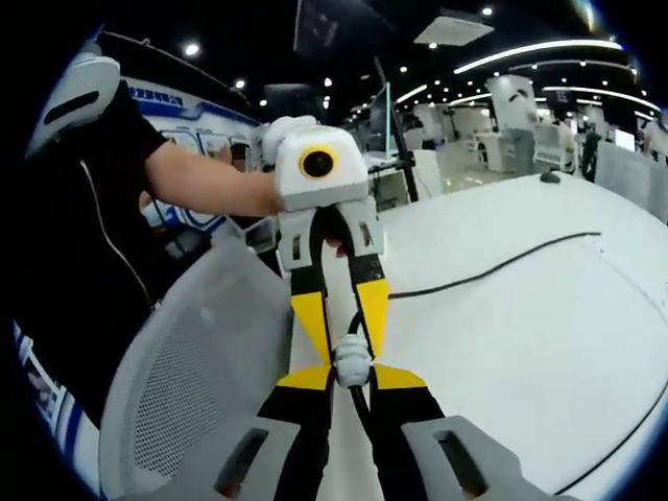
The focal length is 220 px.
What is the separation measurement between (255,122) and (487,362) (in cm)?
496.5

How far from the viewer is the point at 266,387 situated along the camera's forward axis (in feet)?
0.77

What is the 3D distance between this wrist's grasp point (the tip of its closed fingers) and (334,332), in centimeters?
17.9

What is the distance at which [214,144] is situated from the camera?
2310mm

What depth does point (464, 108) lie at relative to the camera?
13.134 ft

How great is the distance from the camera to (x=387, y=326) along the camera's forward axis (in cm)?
27.9

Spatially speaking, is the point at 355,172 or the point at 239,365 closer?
the point at 355,172

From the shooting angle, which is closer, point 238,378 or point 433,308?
point 238,378

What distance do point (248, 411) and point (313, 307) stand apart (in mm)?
173

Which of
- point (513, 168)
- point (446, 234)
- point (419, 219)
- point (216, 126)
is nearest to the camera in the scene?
point (446, 234)

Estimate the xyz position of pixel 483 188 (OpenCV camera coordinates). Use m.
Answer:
(0.480, -0.240, 0.613)

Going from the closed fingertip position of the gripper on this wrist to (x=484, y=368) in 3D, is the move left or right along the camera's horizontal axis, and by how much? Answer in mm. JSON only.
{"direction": "right", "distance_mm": 145}

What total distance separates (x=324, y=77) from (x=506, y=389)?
5099 mm

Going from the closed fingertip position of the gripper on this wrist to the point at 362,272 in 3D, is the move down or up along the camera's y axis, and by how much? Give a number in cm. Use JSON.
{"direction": "up", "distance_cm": 5.2}

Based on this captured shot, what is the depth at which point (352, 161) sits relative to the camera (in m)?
0.16

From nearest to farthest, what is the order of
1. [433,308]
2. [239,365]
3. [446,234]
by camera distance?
1. [239,365]
2. [433,308]
3. [446,234]

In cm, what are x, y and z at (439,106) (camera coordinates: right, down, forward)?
(247.7, -386.5, 423.7)

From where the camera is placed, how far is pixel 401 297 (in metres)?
0.32

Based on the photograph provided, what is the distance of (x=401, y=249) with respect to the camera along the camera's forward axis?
1.429 ft

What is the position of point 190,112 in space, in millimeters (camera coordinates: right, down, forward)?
(-1874, -1815, 1784)

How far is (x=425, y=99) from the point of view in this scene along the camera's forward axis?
13.987 feet

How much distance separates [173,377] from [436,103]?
6.39 metres

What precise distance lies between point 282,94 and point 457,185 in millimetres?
3082

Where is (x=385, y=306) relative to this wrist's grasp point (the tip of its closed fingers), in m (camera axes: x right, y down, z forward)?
(0.023, -0.032, 0.011)

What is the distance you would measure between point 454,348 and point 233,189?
354mm

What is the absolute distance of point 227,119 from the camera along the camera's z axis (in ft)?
8.62

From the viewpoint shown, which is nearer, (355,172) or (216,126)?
(355,172)
